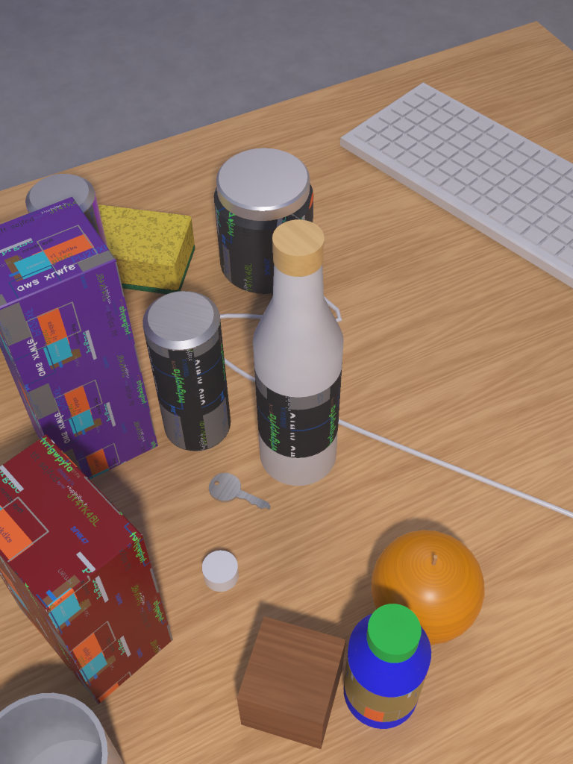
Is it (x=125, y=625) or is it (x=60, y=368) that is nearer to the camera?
(x=125, y=625)

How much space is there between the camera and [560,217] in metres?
0.841

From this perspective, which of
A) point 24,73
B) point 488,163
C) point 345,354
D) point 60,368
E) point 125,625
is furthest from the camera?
point 24,73

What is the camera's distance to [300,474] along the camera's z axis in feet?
2.225

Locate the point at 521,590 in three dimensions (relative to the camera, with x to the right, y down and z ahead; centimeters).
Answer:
(16.5, 14.7, 63.8)

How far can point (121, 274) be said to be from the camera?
800mm

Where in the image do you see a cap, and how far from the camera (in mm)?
[220, 571], 634 mm

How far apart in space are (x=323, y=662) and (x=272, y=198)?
36.8 cm

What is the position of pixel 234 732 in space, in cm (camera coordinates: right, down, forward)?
(-3.3, 22.5, 58.2)

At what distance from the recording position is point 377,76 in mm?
1004

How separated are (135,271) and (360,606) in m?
0.352

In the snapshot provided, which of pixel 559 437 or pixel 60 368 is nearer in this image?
pixel 60 368

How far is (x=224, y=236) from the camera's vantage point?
769 mm

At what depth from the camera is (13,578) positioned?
519mm

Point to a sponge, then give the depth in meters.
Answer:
[149, 247], 0.789 meters

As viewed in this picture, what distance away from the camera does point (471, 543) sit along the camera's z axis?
0.661 metres

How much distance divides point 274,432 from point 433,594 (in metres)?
0.158

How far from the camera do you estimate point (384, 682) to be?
0.521 metres

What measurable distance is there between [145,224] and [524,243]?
0.344m
